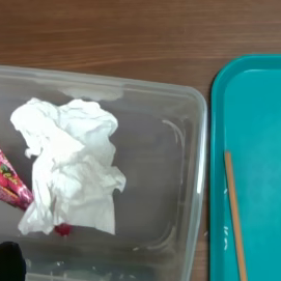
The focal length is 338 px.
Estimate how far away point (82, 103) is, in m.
0.363
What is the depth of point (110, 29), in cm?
41.0
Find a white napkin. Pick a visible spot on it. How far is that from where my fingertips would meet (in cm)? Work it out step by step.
Where the fingertips would meet: at (183, 261), depth: about 9.5 cm
White napkin: at (70, 166), depth: about 32.7 cm
Forward = object depth - fingertip depth = 32.7 - 9.5 = 23.2 cm
Right of the fingertips: about -11.2 cm
Down from the fingertips: about -1.0 cm
Distance = sqrt(forward^2 + right^2 + down^2) = sqrt(23.2^2 + (-11.2)^2 + (-1.0)^2) = 25.8 cm
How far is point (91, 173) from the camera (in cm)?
34.6
